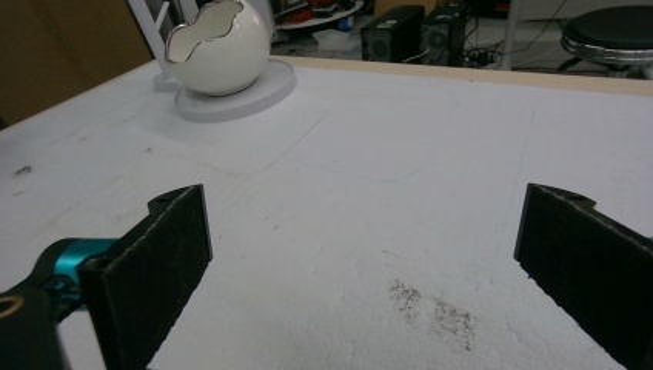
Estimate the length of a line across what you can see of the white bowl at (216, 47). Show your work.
Physical size ≈ 12.4 cm
Edge pixels: (179, 81), (261, 20)
Apparent size = √((261 - 179)² + (81 - 20)²) = 102 px
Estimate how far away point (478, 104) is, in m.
0.340
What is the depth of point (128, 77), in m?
0.600
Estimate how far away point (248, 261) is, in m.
0.233
